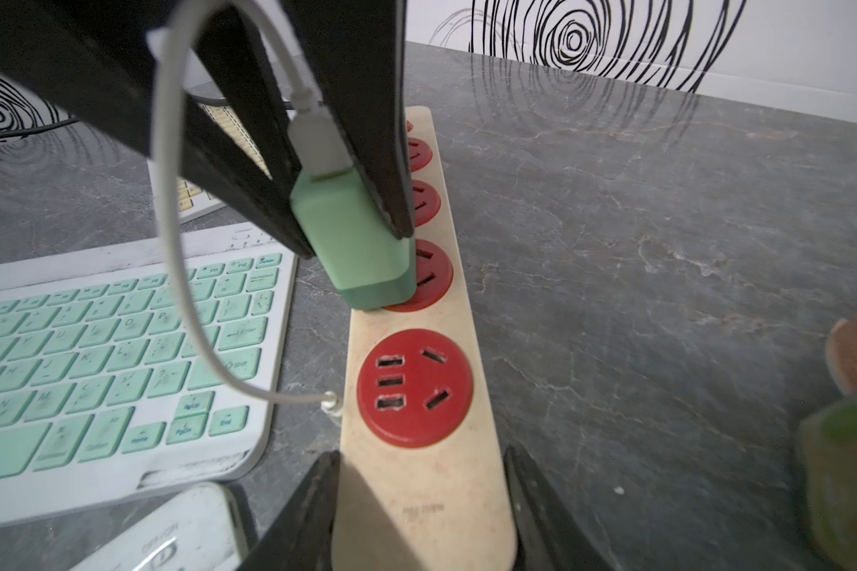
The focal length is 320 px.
Prompt: How far does the power strip at [422, 514] sit from the gripper fingertips? Answer in centimetres. Reply in plain English.
Response: The gap is 1.6 centimetres.

